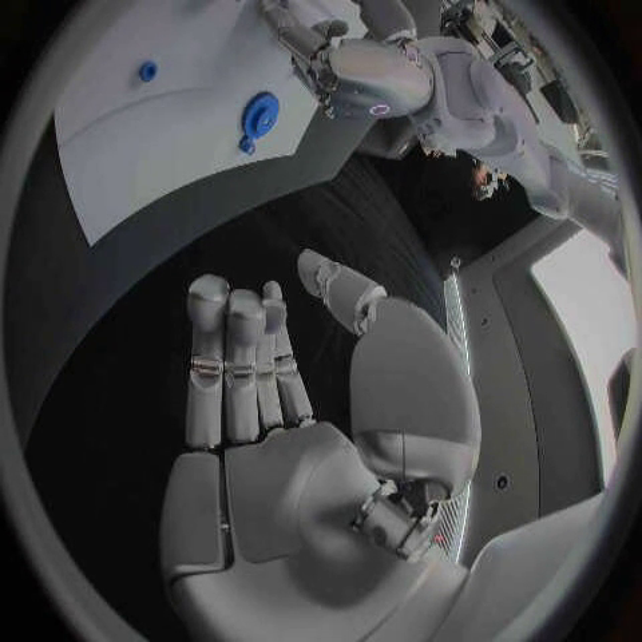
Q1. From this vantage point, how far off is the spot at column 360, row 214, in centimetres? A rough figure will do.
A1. About 155 centimetres.

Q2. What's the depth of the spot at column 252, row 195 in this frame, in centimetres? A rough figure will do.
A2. About 35 centimetres.

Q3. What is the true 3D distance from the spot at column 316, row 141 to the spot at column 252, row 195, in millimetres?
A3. About 204 millimetres.

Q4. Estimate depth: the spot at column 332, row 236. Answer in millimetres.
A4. About 1237 millimetres.

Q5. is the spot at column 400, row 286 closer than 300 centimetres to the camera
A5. Yes.

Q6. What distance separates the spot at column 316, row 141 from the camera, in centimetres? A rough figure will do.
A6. About 37 centimetres.

